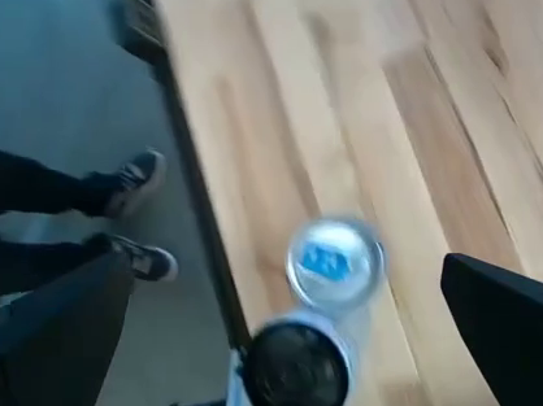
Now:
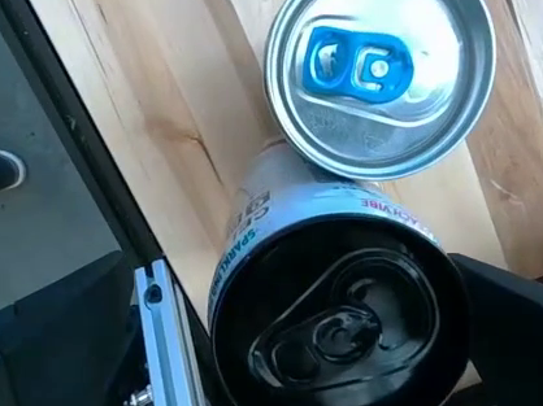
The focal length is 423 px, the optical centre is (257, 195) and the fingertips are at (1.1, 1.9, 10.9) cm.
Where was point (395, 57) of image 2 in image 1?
[339, 260]
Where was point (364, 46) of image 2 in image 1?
[327, 253]
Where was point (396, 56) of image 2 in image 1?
[340, 259]
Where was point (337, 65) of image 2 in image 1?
[315, 259]
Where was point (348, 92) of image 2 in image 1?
[319, 271]
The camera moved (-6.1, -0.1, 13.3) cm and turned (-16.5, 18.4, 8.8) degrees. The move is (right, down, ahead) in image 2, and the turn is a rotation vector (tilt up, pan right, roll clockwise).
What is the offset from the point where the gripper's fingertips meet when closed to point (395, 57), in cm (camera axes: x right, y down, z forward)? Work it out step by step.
Match in image 1: (339, 260)
Lens distortion: small
Corrected for the turn = (339, 260) rotated by (16.5, -18.4, -8.8) degrees = (201, 134)
Shift in x = 201 − 395 = -194 px
Pixels from centre = 201 − 257 = -56 px
Depth = (focal length × move right − pixels from centre × move ahead) / shift = (423 × (-6.1) − (-56) × 13.3) / (-194) = (-2580.3 − (-744.8)) / (-194) = -1835.5 / (-194) = 9.5 cm
Right of the camera = (x − centre x) × depth / focal length = (395 − 257) × 9.5 / 423 = 3.1 cm
Down from the camera = (y − centre y) × depth / focal length = (57 − 195) × 9.5 / 423 = -3.1 cm
Offset = (right, down, depth) − fingertips = (3.1, -3.1, 9.5) − (1.1, 1.9, 10.9) = (2.0, -5.0, -1.4) cm
If I closed now, would that point be between the fingertips? no
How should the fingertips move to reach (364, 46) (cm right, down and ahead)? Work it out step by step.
Match in image 1: (327, 253)
Lens distortion: small
Corrected for the turn = (327, 253) rotated by (16.5, -18.4, -8.8) degrees = (188, 129)
Shift in x = 188 − 364 = -176 px
Pixels from centre = 188 − 257 = -69 px
Depth = (focal length × move right − pixels from centre × move ahead) / shift = (423 × (-6.1) − (-69) × 13.3) / (-176) = (-2580.3 − (-917.7)) / (-176) = -1662.6 / (-176) = 9.4 cm
Right of the camera = (x − centre x) × depth / focal length = (364 − 257) × 9.4 / 423 = 2.4 cm
Down from the camera = (y − centre y) × depth / focal length = (46 − 195) × 9.4 / 423 = -3.3 cm
Offset = (right, down, depth) − fingertips = (2.4, -3.3, 9.4) − (1.1, 1.9, 10.9) = (1.3, -5.2, -1.5) cm
If I closed now, would that point be between the fingertips? no
